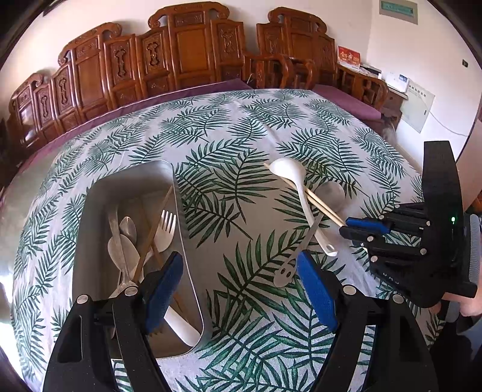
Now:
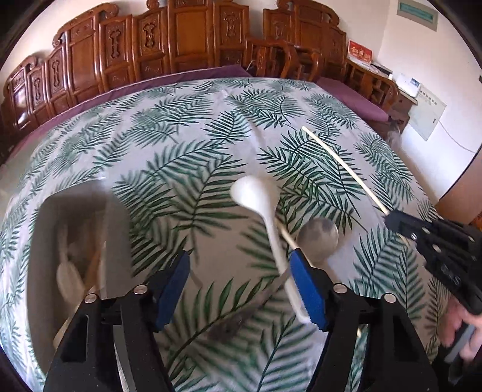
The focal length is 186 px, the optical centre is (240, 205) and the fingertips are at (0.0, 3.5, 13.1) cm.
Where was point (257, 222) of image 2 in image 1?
[285, 192]
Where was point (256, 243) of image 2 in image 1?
[287, 205]
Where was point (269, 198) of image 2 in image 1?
[300, 171]
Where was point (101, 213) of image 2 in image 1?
[151, 194]
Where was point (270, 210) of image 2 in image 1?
[301, 179]
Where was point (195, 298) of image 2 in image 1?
[247, 248]
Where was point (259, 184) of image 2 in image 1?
[291, 162]
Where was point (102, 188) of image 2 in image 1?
[158, 169]
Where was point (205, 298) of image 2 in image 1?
[255, 247]
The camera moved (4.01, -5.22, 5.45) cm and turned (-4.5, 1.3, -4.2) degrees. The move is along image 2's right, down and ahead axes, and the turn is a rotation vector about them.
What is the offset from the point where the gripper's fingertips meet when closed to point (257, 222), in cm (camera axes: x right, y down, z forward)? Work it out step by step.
In image 1: (285, 192)
Lens distortion: small
With the camera's turn undone = (285, 192) rotated by (4.5, -1.3, 4.2) degrees = (282, 181)
Shift in y = 181 - 222 = -41 px
Pixels from centre = 181 - 205 = -24 px
Depth = (focal length * move down - pixels from centre * move ahead) / shift = (186 * (-5.22) - (-24) * 5.45) / (-41) = (-970.92 - (-130.8)) / (-41) = -840.12 / (-41) = 20.5 cm
Right of the camera = (x - centre x) * depth / focal length = (257 - 240) * 20.5 / 186 = 1.9 cm
Down from the camera = (y - centre y) * depth / focal length = (222 - 205) * 20.5 / 186 = 1.9 cm
Offset = (right, down, depth) - fingertips = (1.9, 1.9, 20.5) - (0.0, 3.5, 13.1) = (1.9, -1.6, 7.4) cm
Would the fingertips close on that exact spot? no
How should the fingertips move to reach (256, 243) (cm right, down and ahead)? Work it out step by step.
In image 1: (287, 205)
Lens distortion: small
With the camera's turn undone = (287, 205) rotated by (4.5, -1.3, 4.2) degrees = (283, 194)
Shift in y = 194 - 243 = -49 px
Pixels from centre = 194 - 205 = -11 px
Depth = (focal length * move down - pixels from centre * move ahead) / shift = (186 * (-5.22) - (-11) * 5.45) / (-49) = (-970.92 - (-59.95)) / (-49) = -910.97 / (-49) = 18.6 cm
Right of the camera = (x - centre x) * depth / focal length = (256 - 240) * 18.6 / 186 = 1.6 cm
Down from the camera = (y - centre y) * depth / focal length = (243 - 205) * 18.6 / 186 = 3.8 cm
Offset = (right, down, depth) - fingertips = (1.6, 3.8, 18.6) - (0.0, 3.5, 13.1) = (1.6, 0.3, 5.5) cm
Would the fingertips close on that exact spot? no
